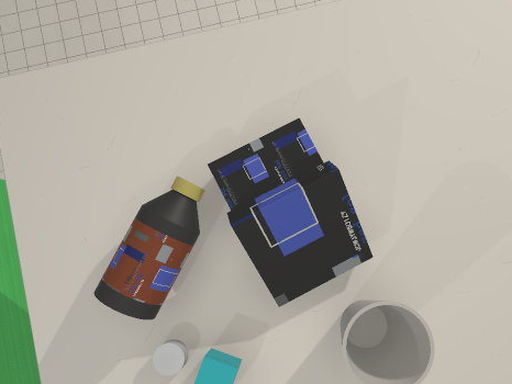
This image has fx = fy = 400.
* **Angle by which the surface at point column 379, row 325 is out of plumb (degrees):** 90
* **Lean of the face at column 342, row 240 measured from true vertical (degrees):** 56
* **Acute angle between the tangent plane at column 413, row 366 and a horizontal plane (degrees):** 84
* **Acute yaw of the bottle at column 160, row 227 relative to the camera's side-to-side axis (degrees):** 62
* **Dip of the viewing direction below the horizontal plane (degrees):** 80
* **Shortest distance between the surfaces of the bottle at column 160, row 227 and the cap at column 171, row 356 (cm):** 3
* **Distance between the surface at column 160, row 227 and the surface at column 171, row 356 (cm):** 13
